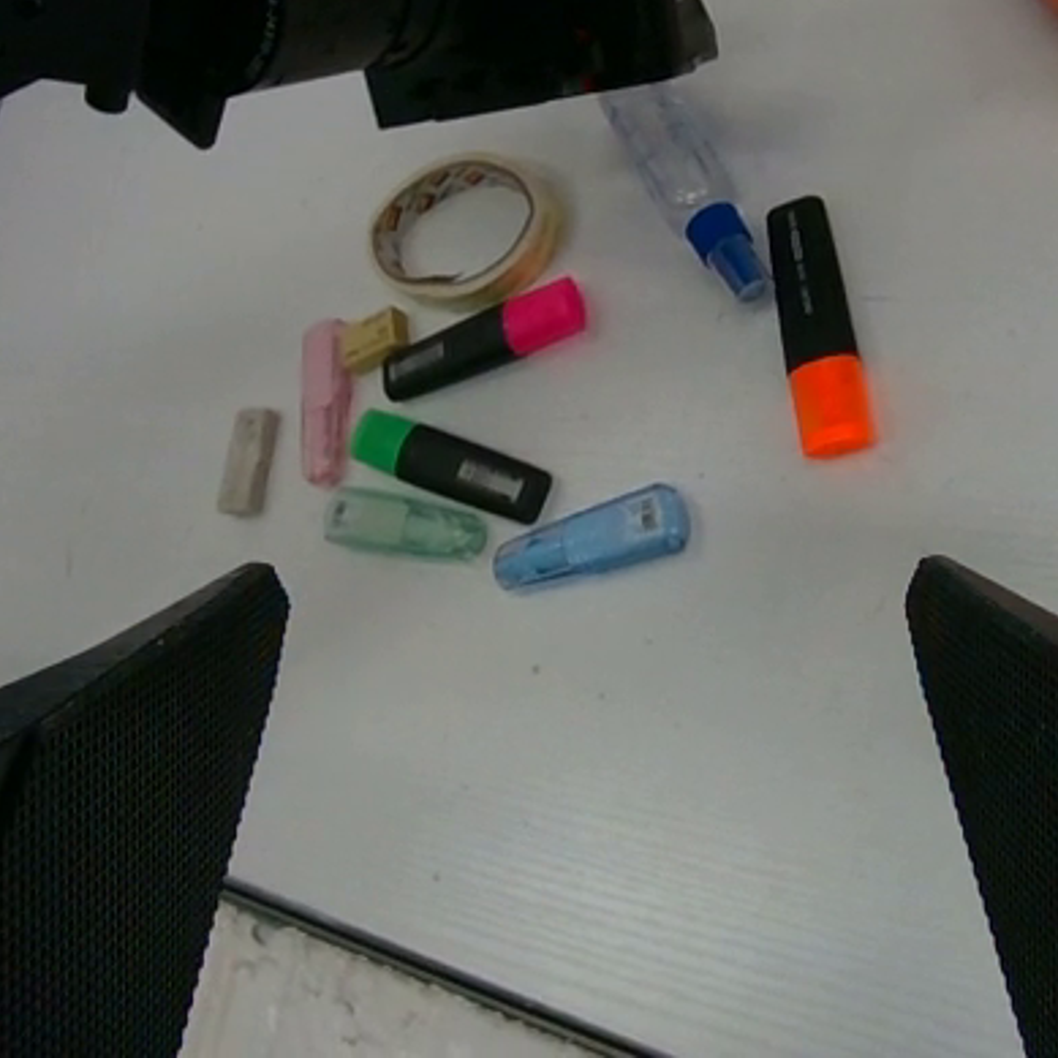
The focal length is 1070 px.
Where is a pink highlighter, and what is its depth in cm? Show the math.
Location: (327, 384)
Opposite edges: (327, 322), (327, 485)
Size in the image = 485 − 322 = 163 px
True size ≈ 8.3 cm
Depth = focal length × true size / size in the image = 1070 × 8.3 / 163 = 54.5 cm
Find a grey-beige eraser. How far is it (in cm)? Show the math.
Location: (254, 425)
Opposite edges: (238, 516), (259, 409)
Size in the image = √((259 − 238)² + (516 − 409)²) = 109 px
True size ≈ 5.5 cm
Depth = focal length × true size / size in the image = 1070 × 5.5 / 109 = 54.0 cm
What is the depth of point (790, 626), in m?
0.38
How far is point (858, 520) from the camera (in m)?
0.38
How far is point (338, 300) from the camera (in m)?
0.55
